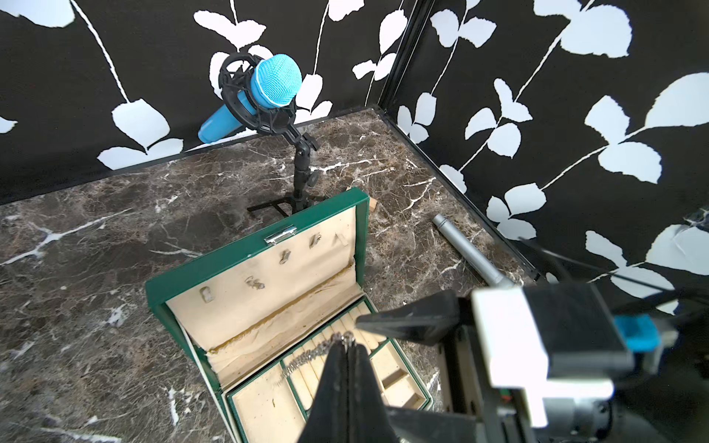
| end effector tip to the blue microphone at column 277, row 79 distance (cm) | 27 |
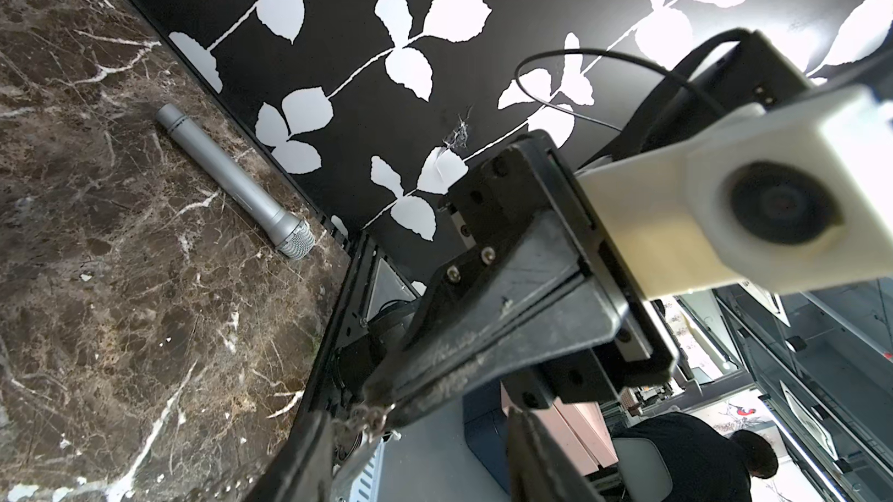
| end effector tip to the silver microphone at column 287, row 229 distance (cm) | 42 |
